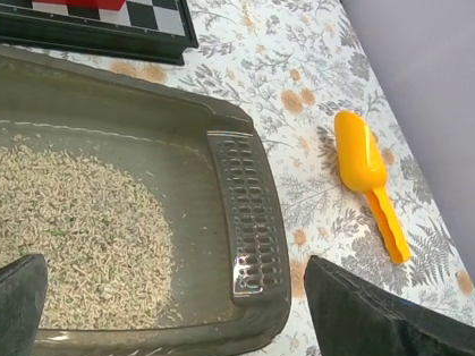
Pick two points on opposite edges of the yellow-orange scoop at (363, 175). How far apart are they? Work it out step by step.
Real span ≈ 22.8 cm
Edges: (341, 111), (394, 262)
Span in pixels = √((394 − 341)² + (262 − 111)²) = 160 px
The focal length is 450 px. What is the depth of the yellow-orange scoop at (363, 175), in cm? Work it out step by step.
Depth = focal length × real span / span in pixels = 450 × 22.8 / 160 = 64.1 cm
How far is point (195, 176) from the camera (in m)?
0.509
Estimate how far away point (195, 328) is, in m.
0.345
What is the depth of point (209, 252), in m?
0.483
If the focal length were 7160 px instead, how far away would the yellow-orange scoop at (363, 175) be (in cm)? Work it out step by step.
Depth = focal length × real span / span in pixels = 7160 × 22.8 / 160 = 1020.3 cm
